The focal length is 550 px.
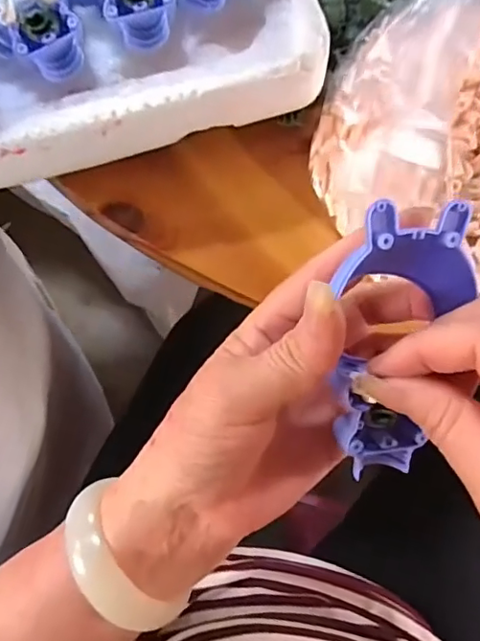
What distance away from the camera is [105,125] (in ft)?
0.958

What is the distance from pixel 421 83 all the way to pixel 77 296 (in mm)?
861

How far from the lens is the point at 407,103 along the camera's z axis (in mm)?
331

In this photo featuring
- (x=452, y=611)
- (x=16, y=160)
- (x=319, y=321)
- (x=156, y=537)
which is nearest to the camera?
(x=319, y=321)

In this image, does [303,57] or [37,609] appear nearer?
[37,609]

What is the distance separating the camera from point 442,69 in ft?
1.063

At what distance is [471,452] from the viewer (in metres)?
0.170

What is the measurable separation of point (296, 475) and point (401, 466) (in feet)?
0.139

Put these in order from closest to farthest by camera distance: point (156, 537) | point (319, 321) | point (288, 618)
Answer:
1. point (319, 321)
2. point (156, 537)
3. point (288, 618)

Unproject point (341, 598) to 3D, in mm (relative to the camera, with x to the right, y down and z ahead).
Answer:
(68, 187, 352)

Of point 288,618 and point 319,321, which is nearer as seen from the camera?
point 319,321

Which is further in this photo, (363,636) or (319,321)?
(363,636)

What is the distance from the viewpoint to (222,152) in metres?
0.352

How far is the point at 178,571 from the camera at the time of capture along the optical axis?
217 mm

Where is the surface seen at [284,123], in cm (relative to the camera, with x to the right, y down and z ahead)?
(2.7, -12.4, 36.7)

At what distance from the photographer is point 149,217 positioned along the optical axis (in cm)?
34.6

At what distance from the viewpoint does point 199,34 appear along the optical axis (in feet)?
1.058

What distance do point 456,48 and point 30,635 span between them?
361 millimetres

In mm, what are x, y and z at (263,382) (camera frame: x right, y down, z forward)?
(8, 22, 186)

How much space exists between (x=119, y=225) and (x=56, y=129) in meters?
0.076

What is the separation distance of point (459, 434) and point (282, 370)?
59 millimetres

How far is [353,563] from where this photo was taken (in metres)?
0.519

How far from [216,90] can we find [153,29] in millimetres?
47
